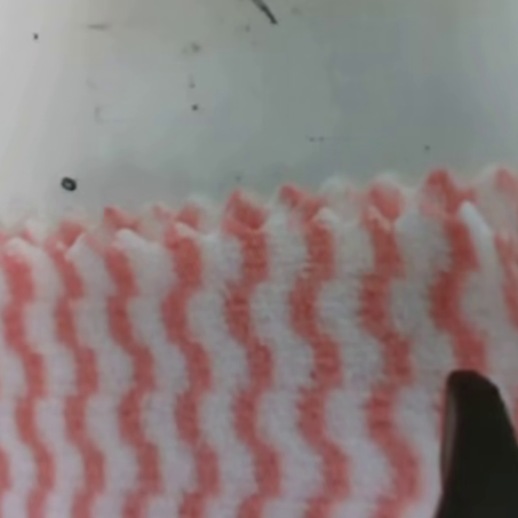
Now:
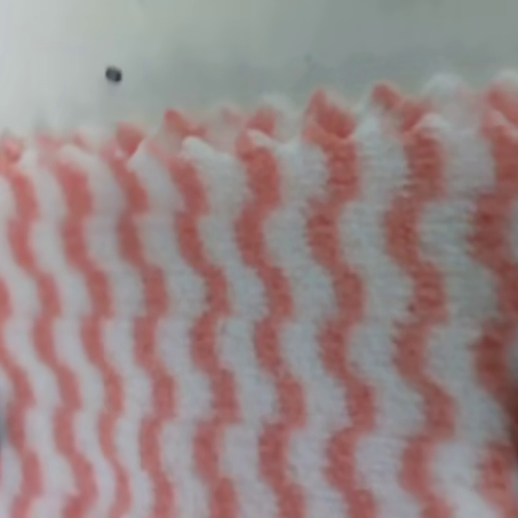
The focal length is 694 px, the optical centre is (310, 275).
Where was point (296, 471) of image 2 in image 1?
out of view
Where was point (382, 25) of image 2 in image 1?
[290, 140]
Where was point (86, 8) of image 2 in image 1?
[41, 122]
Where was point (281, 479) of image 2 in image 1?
out of view
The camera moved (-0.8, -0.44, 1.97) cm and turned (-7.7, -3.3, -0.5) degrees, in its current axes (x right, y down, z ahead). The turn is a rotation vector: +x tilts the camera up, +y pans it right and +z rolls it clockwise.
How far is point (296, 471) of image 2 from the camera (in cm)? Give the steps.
In image 1: out of view, so can't triangulate
Depth by eye: about 14.5 cm
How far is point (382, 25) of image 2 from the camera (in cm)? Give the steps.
In image 1: (290, 140)
Lens distortion: small
Without the rotation = (290, 140) rotated by (7.7, 3.3, 0.5) degrees = (332, 40)
Shift in x = 332 - 382 = -50 px
Pixels from centre = 332 - 310 = 22 px
Depth = (focal length * move right - pixels from centre * move ahead) / shift = (694 * (-0.8) - 22 * 1.97) / (-50) = (-555.2 - 43.34) / (-50) = -598.54 / (-50) = 12.0 cm
